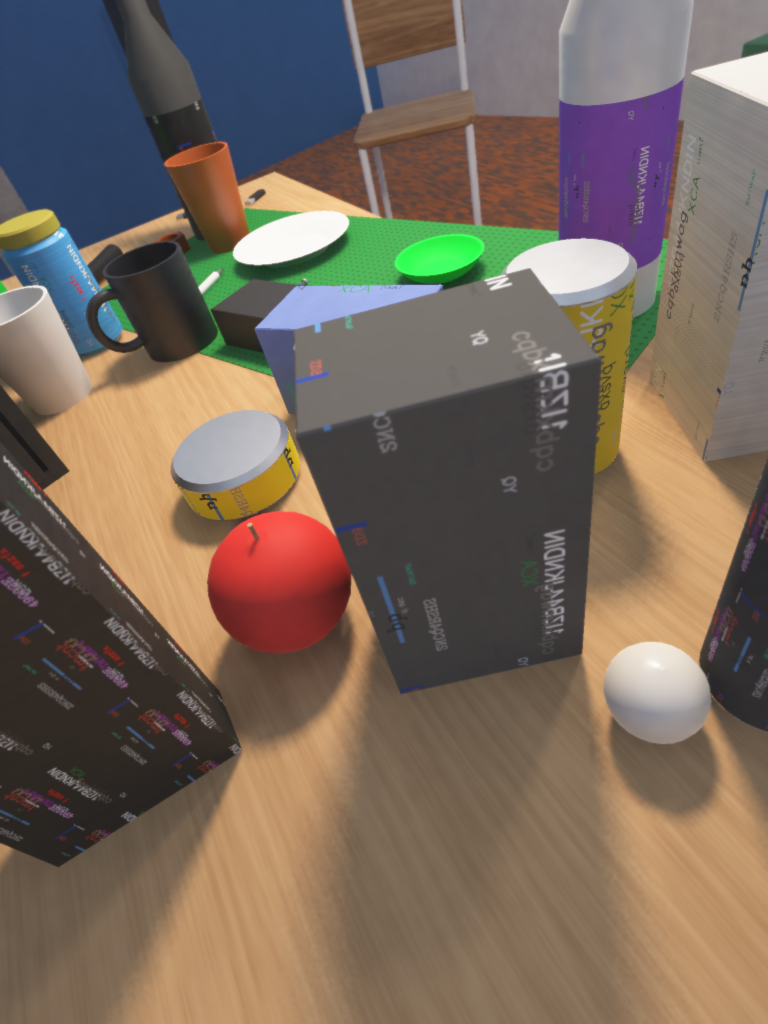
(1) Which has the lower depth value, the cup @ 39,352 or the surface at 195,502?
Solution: The surface at 195,502
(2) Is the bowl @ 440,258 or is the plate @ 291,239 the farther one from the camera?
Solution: The plate
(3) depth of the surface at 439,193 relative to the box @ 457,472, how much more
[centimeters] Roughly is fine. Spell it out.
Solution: Two hundred sixty-four centimetres
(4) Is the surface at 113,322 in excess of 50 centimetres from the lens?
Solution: Yes
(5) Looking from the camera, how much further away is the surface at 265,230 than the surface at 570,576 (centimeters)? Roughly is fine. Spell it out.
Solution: Fifty-one centimetres
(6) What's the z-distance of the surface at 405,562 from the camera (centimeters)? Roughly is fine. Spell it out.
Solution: Twenty-one centimetres
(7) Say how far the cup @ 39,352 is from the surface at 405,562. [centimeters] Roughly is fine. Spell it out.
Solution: Forty-six centimetres
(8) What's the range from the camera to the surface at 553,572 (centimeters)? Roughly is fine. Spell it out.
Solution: Twenty-three centimetres
